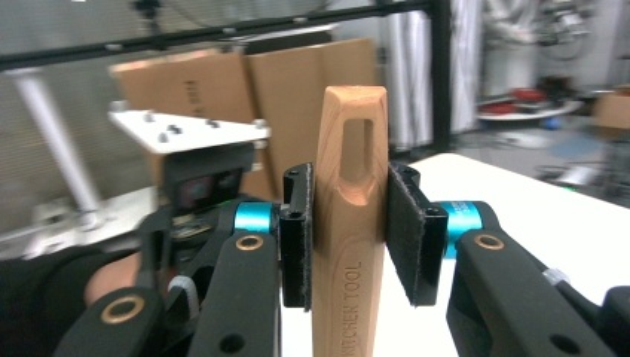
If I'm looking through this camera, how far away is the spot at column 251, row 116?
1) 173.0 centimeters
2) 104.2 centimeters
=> 1
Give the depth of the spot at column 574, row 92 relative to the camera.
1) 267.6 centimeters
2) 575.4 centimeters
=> 1
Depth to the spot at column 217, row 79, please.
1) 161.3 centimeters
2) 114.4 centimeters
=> 1
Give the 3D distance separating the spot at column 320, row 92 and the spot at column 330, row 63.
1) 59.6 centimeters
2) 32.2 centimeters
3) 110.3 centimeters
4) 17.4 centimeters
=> 4
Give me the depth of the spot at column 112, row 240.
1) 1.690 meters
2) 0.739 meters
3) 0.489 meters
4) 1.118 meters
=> 1
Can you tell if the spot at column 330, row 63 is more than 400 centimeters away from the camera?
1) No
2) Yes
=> 1
